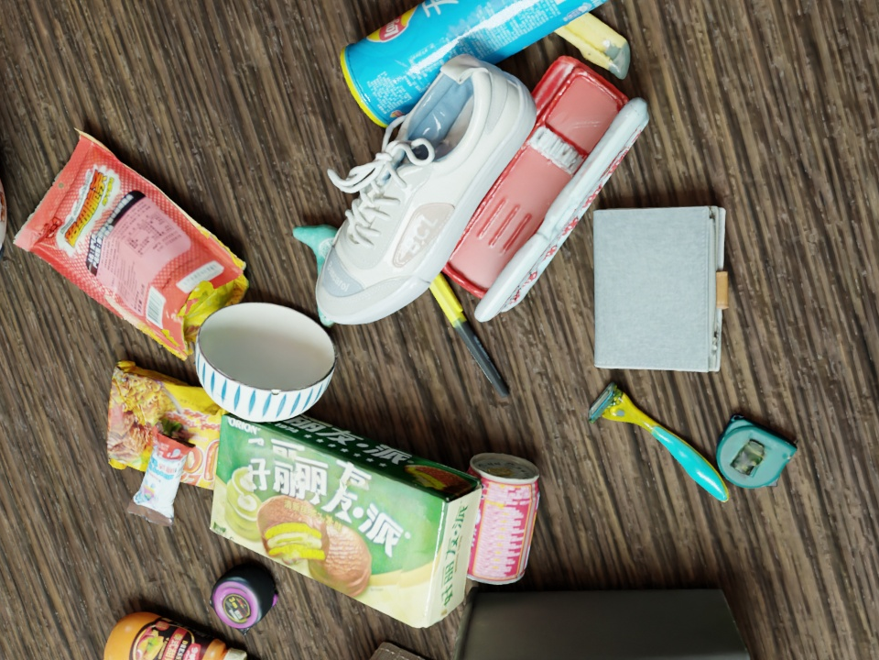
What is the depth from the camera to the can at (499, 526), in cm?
71.9
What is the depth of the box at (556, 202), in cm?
65.0
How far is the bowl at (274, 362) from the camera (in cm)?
72.3
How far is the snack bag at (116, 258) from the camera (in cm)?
75.7
